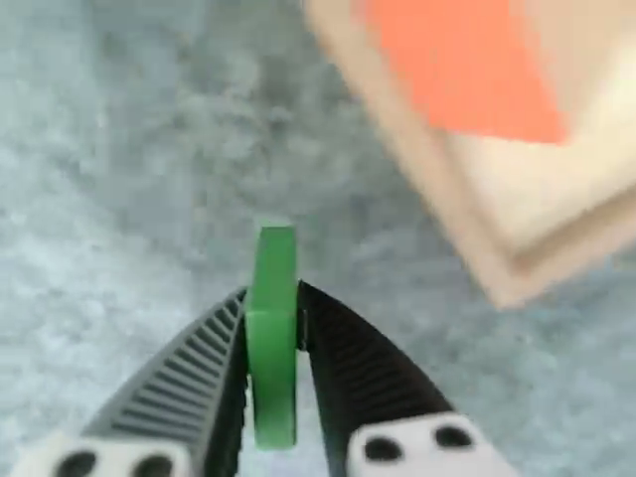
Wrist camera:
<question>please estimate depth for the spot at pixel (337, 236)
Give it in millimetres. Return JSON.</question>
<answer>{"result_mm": 125}</answer>
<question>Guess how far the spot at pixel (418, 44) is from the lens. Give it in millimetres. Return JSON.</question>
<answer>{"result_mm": 94}</answer>
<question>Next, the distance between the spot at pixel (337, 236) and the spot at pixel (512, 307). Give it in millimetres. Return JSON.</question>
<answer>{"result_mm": 58}</answer>
